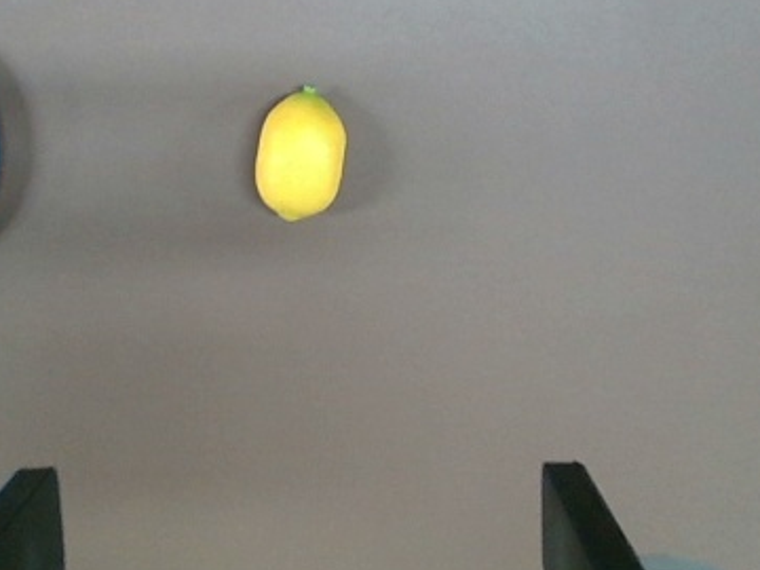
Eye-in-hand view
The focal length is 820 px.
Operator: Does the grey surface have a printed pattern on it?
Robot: No, the grey surface looks plain, with no printed pattern.
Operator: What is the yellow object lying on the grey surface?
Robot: A lemon, possibly a toy one
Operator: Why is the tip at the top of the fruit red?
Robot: The tip at the top of the fruit isn't red; it is green.
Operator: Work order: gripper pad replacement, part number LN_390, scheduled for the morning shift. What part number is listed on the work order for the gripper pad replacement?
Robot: LN_390
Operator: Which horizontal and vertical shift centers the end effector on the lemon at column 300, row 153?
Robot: 2.3 cm left / 3.3 cm up
